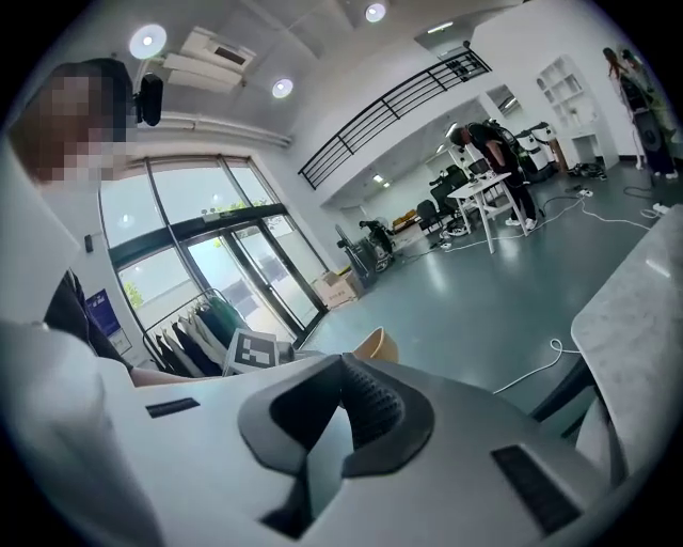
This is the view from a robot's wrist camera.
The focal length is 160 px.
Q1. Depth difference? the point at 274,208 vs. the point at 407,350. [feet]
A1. 7.0

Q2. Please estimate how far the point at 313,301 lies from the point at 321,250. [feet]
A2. 4.3

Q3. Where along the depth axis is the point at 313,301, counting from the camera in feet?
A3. 10.5

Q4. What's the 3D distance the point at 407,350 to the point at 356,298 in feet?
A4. 5.8

